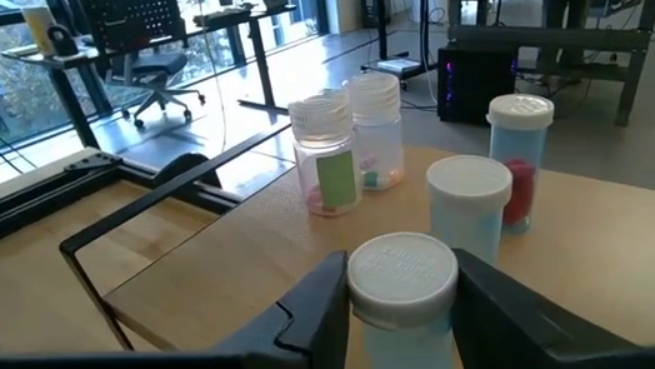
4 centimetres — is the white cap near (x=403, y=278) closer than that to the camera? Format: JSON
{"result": false}

